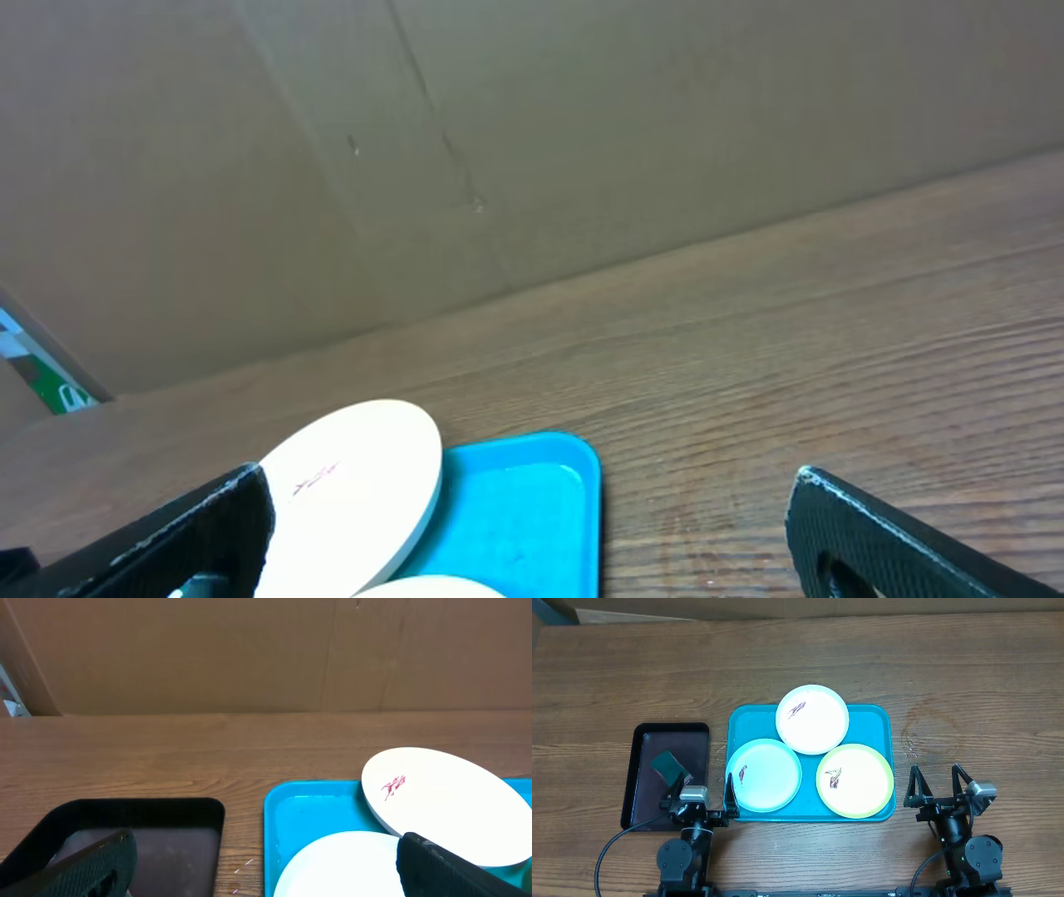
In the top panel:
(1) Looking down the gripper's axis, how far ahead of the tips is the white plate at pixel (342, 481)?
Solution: 0.243 m from the fingertips.
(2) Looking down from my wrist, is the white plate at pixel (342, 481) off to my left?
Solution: Yes.
